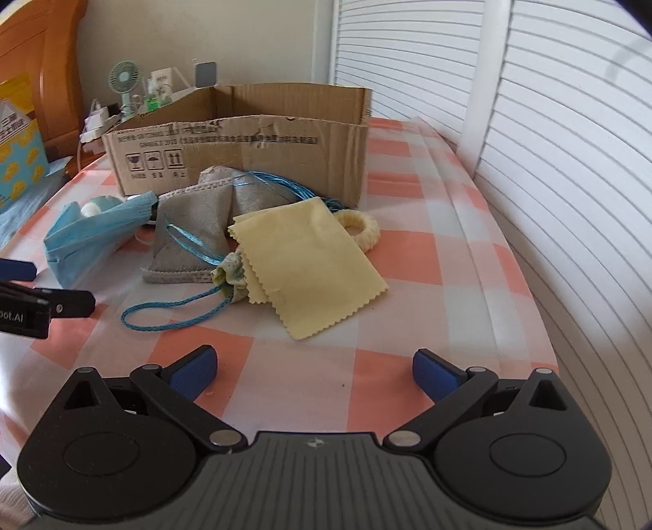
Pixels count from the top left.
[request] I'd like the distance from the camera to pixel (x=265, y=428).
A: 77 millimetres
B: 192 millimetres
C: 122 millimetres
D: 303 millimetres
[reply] C
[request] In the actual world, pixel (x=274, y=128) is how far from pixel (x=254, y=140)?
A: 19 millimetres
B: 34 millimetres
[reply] A
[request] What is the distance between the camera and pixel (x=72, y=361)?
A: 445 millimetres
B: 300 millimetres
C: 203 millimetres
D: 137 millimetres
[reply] D
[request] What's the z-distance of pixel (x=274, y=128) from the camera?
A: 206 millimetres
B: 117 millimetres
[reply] A
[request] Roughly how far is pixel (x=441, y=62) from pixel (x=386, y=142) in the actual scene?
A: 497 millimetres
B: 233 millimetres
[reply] B
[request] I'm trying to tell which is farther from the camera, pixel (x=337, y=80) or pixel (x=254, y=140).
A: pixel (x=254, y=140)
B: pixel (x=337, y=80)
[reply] B
